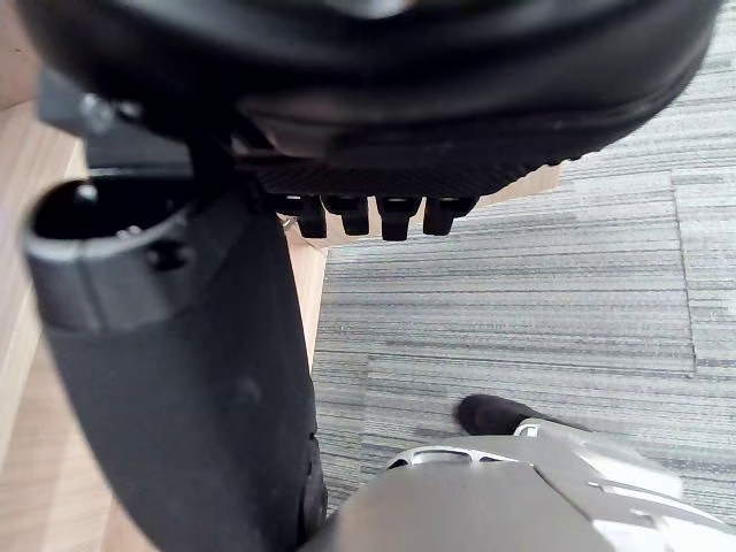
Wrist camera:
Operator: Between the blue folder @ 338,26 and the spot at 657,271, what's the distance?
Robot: not in the image
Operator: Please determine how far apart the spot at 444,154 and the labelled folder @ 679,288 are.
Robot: not visible
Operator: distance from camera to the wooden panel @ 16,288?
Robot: 28.7 centimeters
